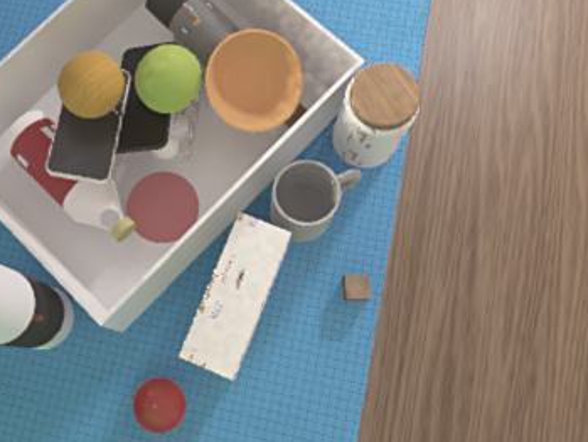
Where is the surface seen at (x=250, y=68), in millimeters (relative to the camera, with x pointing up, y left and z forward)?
(178, 52, 775)

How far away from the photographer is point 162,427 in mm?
714

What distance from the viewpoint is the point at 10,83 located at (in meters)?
0.755

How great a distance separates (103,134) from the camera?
0.753 m

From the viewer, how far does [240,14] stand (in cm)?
87.3

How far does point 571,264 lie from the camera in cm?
145.8

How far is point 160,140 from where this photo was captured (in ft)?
2.464

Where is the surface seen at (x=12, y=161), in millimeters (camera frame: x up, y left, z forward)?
(76, 360, 812)

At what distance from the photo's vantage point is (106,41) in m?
0.856

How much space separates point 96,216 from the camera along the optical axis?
2.468ft

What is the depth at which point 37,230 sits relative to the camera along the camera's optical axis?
2.608ft

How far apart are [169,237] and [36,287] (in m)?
0.189

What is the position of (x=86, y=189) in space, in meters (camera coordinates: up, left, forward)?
(0.036, 0.239, 0.743)

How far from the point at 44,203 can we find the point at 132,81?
18.8 cm

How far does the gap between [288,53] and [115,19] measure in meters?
0.252
